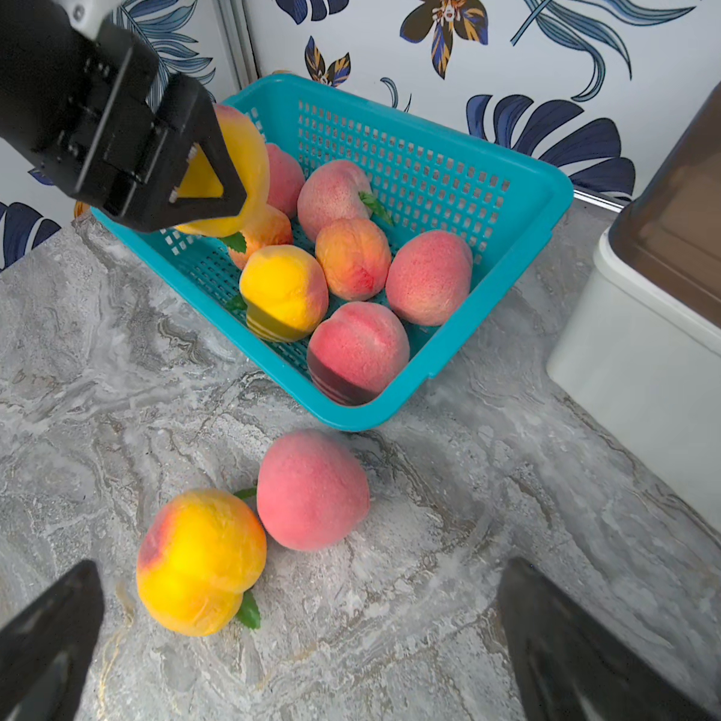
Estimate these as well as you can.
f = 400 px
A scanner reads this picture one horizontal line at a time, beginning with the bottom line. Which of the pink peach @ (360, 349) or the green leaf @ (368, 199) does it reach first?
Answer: the pink peach
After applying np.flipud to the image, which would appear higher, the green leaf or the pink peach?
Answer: the pink peach
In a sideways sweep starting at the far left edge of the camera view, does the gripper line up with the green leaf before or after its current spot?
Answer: after
